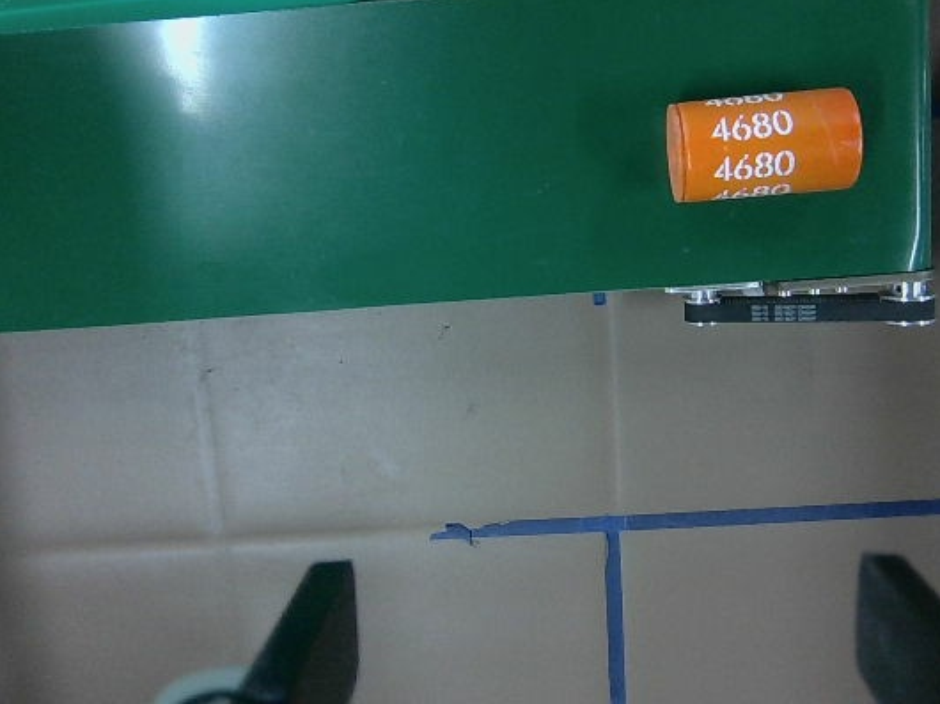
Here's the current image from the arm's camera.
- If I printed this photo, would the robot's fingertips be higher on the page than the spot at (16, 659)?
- Yes.
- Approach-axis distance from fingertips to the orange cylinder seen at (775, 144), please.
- Approximately 21.9 cm.
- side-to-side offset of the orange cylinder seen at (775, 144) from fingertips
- Right by 9.3 cm.
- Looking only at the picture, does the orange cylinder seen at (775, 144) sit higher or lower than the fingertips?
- Higher.
